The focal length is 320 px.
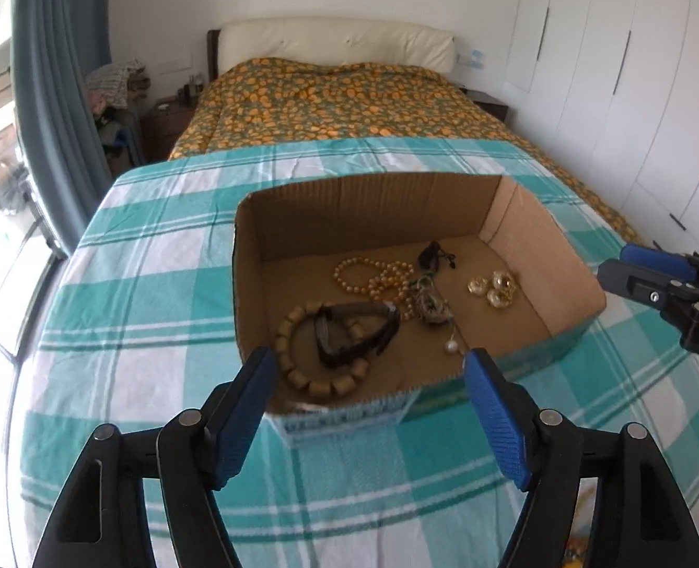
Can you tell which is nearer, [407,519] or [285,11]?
[407,519]

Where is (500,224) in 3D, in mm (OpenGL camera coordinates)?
(179, 70, -351)

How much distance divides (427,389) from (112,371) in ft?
0.914

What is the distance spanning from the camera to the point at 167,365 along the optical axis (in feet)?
0.826

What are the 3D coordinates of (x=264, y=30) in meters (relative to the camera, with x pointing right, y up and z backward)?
(-0.564, 1.574, -1.512)

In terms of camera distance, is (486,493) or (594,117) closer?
(486,493)

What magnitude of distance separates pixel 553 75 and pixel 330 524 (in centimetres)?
269.7

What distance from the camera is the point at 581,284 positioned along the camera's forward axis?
244mm

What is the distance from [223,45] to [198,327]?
211.0 centimetres

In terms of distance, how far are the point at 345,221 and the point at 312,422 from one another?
0.206 m

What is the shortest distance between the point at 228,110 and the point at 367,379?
1.712m

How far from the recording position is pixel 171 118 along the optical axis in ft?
5.612

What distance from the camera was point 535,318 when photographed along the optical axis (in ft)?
0.984

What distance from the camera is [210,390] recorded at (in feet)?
0.791

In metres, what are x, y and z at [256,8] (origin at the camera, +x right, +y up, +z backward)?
(-0.648, 1.787, -1.473)

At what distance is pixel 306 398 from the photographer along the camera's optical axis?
235 mm

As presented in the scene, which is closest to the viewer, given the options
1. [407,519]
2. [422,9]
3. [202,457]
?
[202,457]

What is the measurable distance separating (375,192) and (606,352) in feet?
1.029

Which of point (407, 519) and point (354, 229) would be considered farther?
point (354, 229)

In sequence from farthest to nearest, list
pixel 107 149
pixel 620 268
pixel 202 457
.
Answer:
pixel 107 149, pixel 620 268, pixel 202 457

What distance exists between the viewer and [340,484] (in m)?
0.199

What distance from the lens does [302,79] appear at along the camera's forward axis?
5.272 ft

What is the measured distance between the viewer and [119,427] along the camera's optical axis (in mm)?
204
